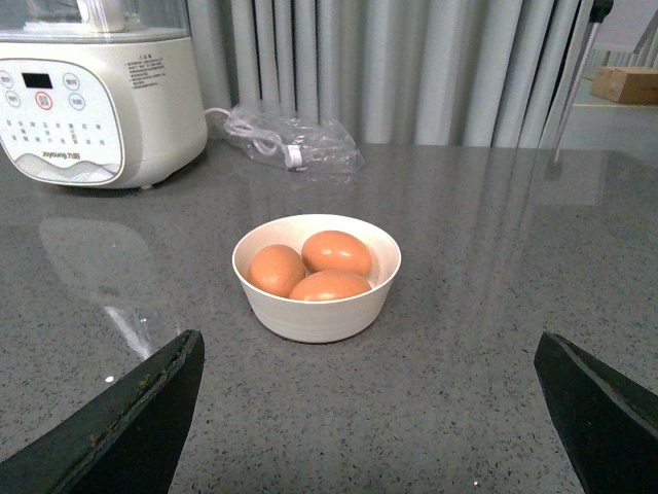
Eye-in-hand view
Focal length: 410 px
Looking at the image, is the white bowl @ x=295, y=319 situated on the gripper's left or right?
Left
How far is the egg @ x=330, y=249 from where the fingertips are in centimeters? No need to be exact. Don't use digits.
Twenty-one centimetres
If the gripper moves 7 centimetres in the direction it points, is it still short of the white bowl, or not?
Yes
